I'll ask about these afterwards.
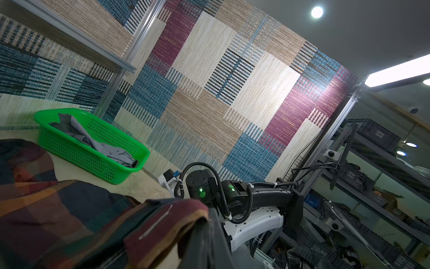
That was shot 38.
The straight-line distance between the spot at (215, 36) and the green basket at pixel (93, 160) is 71.9 cm.
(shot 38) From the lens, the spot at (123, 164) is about 59.9 cm away.
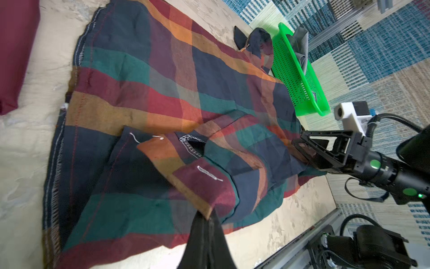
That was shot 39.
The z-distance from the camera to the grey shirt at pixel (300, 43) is 52.3 cm.
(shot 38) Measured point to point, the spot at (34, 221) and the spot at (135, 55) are 72.4 cm apart.
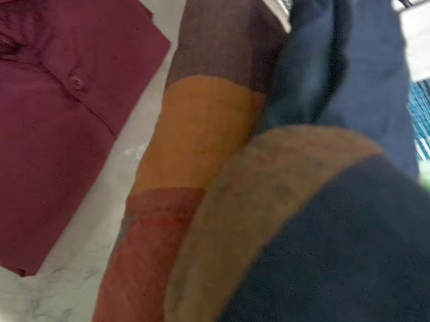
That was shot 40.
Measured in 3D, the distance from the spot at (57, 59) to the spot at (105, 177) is 10.8 cm.
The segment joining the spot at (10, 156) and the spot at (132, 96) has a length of 11.5 cm.
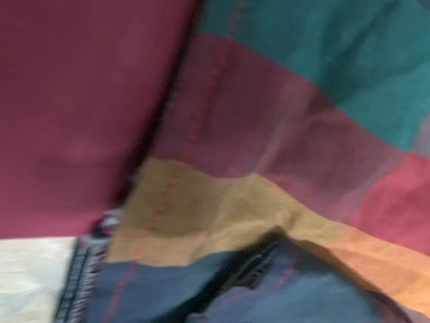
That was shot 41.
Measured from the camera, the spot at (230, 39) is 10.3 cm away.
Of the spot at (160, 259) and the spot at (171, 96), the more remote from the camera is the spot at (160, 259).
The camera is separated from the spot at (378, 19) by 9.4 cm.
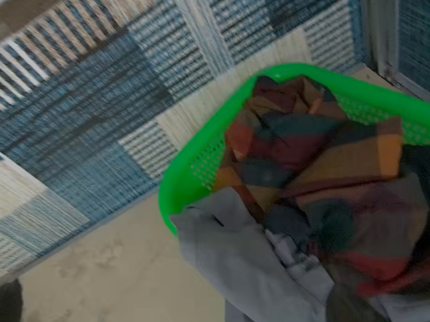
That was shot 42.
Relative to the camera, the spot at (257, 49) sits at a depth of 46.2 cm.
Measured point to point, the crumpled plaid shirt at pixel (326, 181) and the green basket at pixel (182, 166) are 17.5 cm apart.
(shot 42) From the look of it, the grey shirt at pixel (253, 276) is 29.1 cm from the camera.
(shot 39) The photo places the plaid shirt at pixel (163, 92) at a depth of 22.3 cm.
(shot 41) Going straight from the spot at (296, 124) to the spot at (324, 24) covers 3.3 cm.
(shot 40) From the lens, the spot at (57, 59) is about 21.2 cm away.
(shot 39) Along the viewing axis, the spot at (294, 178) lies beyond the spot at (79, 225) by 25.5 cm.
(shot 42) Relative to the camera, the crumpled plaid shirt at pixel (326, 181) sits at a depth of 32.6 cm.
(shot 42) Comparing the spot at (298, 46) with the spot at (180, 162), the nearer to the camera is the spot at (180, 162).
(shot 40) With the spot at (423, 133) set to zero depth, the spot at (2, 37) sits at -45.9 cm.
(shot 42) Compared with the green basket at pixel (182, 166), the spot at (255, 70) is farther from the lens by 7.2 cm.
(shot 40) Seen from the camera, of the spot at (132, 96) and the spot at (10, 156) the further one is the spot at (132, 96).
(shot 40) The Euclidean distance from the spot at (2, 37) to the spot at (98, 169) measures 11.7 cm.
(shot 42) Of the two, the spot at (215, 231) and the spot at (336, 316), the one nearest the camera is the spot at (336, 316).
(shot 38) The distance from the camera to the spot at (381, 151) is 172.1 cm.
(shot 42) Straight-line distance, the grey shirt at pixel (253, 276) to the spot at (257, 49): 30.4 cm.
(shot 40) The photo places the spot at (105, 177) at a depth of 26.4 cm.
